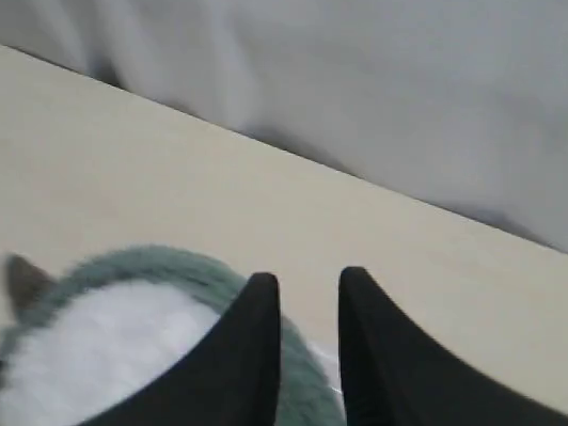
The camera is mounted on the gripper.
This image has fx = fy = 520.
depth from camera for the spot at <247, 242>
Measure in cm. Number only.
42
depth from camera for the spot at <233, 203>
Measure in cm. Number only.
45
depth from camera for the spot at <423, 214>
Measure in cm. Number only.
44
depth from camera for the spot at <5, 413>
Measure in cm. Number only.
17
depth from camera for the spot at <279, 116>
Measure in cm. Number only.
46
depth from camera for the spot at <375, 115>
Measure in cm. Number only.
41
